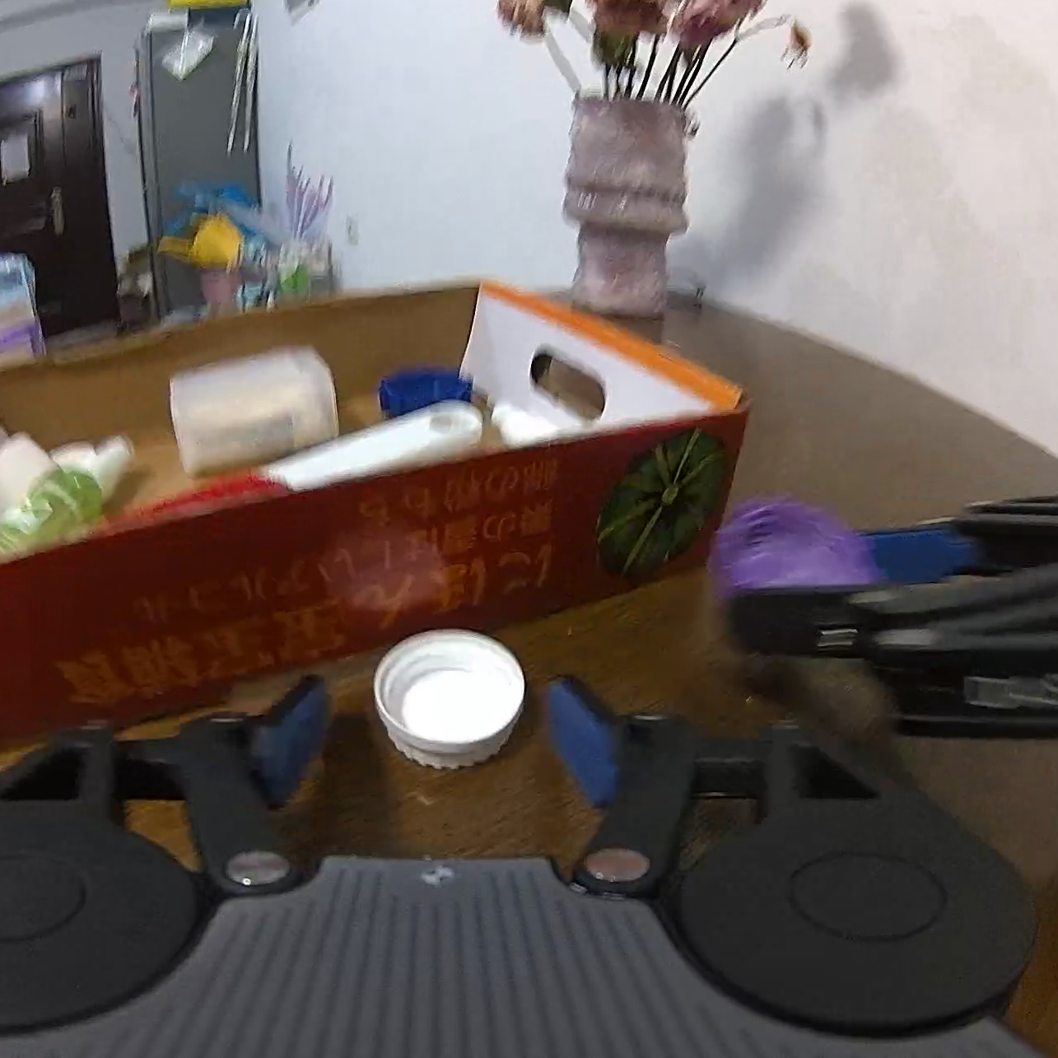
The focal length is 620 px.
(1) If the purple cap at 794,544 slides left in the image, does the sideways gap between it and the green bottle at 40,507 get smaller?
Solution: yes
(2) Turn the picture a full 360 degrees. Is the white screw cap at 449,705 now to the left or right of the green bottle at 40,507?
Solution: right
(3) Pulled directly away from the camera, would the blue cap at 425,392 lead the way ahead of the purple cap at 794,544?
Solution: yes
(4) The gripper is over the purple cap at 794,544 and must go to the white screw cap at 449,705. Which way across the image should it move, left or right?
Solution: left
(5) With +z pointing forward from the camera, does the white screw cap at 449,705 have the greater z coordinate compared with the blue cap at 425,392?
Solution: no
